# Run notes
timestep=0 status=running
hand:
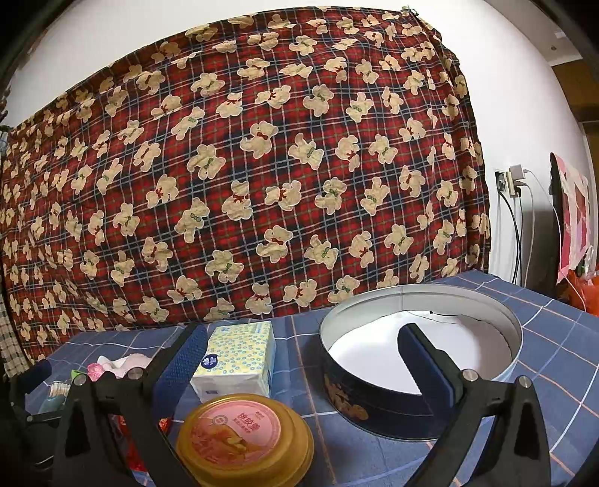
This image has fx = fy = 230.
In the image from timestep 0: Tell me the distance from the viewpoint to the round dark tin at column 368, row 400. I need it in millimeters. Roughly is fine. 165 mm
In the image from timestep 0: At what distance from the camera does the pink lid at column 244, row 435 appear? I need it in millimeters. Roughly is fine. 136 mm
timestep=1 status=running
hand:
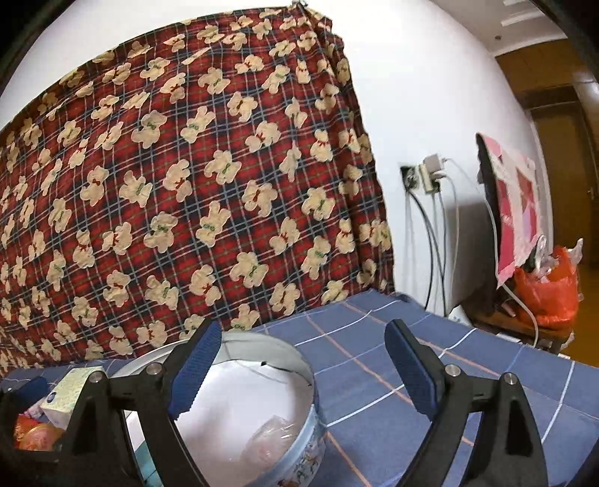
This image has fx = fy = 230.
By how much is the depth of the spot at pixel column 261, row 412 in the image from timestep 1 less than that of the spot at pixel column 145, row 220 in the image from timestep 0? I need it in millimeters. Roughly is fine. 166 mm
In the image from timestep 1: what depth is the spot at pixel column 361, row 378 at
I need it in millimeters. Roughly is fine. 255 mm
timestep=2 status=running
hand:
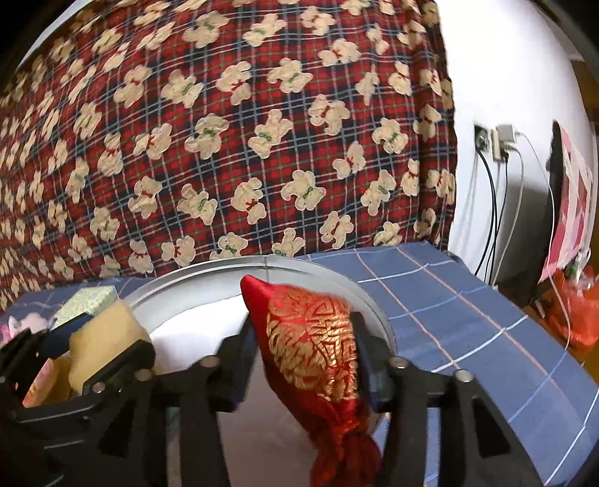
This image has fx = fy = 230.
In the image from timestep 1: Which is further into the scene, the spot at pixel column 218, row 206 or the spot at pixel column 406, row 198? the spot at pixel column 406, row 198
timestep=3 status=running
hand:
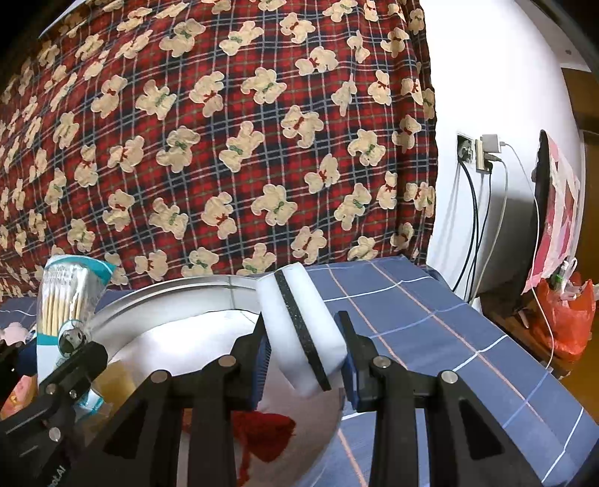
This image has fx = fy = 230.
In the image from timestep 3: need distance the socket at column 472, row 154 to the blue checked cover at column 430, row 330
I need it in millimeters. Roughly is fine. 517 mm
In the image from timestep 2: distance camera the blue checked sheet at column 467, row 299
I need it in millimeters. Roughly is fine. 261 mm
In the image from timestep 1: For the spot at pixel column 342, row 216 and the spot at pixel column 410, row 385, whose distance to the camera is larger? the spot at pixel column 342, row 216
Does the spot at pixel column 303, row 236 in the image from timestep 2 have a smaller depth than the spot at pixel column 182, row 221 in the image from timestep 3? no
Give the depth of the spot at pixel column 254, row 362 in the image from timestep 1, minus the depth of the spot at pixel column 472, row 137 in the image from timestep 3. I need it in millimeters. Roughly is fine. -120 mm
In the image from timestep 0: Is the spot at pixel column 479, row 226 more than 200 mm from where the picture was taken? yes
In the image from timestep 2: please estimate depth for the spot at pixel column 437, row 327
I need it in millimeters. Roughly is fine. 230 mm
